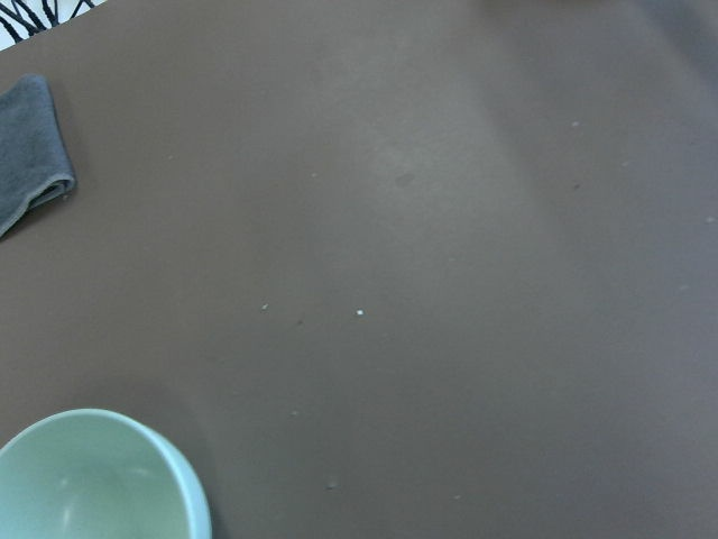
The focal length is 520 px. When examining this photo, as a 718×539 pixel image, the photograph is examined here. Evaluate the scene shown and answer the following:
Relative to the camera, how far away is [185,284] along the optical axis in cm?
34.2

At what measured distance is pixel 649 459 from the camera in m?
0.252

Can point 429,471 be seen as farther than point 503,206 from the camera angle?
No

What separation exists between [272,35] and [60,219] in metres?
0.211

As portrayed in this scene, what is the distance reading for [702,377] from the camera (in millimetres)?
258

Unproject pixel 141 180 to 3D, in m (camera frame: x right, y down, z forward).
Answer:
(-0.160, -0.064, 0.380)

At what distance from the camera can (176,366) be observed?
0.325 metres

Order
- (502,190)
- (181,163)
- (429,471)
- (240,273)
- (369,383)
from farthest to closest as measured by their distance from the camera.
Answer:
(181,163)
(240,273)
(502,190)
(369,383)
(429,471)

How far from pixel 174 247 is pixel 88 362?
3.65 inches

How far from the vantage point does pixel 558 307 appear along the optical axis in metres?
0.285

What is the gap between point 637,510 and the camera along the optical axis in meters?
0.246

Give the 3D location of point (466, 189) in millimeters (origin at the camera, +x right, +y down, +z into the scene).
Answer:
(65, -49, 321)

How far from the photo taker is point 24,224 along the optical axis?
39.1 centimetres

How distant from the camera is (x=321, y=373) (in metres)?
0.302

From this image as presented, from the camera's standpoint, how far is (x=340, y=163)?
0.347 m

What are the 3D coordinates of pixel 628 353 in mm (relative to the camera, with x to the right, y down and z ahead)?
(140, 44, 270)

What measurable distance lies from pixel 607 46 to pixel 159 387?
0.357 m

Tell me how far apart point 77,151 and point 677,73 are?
1.390ft

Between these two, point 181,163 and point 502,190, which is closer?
point 502,190

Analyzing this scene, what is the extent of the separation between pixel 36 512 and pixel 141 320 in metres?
0.123

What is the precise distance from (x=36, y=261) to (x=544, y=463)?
363 millimetres

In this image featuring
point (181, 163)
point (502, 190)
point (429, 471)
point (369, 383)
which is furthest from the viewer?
point (181, 163)

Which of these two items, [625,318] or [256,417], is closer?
[625,318]
